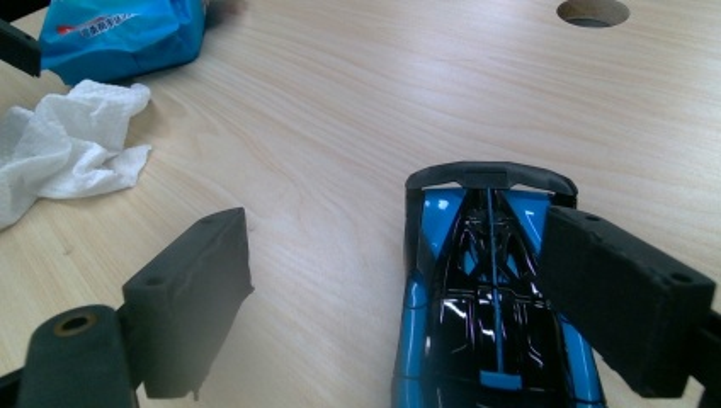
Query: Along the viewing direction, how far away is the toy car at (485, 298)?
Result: Roughly 5.0 inches
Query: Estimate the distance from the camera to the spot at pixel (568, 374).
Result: Roughly 4.5 inches
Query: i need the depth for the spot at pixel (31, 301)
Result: Roughly 7.4 inches
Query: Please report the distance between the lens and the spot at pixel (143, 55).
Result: Roughly 11.5 inches
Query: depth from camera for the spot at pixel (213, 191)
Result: Roughly 8.6 inches
